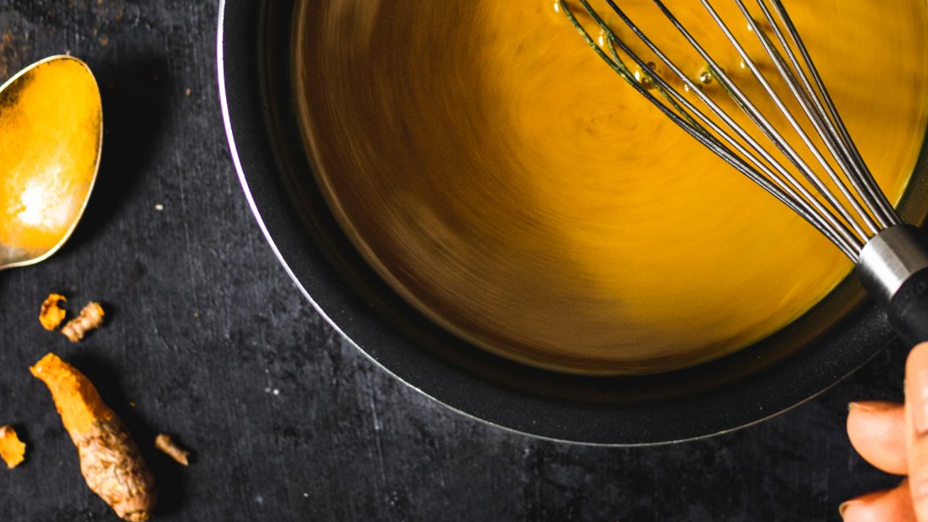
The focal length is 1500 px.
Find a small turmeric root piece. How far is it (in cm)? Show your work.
Pixel: (99, 440)
Opposite edges: (45, 353), (147, 519)
Size in the image = sqrt((147 - 45)**2 + (519 - 353)**2) = 195 px
Real size ~ 4.2 cm
Depth = focal length * real size / size in the image = 1500 * 4.2 / 195 = 32.3 cm
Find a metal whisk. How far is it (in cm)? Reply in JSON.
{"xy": [829, 185], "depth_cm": 29.3}
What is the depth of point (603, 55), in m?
0.300
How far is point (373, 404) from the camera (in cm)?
33.4
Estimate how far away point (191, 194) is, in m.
0.332
